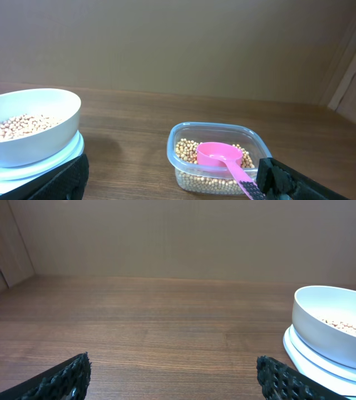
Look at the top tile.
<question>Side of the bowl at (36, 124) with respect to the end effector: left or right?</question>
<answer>The bowl at (36, 124) lies to the gripper's left.</answer>
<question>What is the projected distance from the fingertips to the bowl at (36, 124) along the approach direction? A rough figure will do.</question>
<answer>The forward distance from the fingertips along the gripper's axis to the bowl at (36, 124) is 0.20 m.</answer>
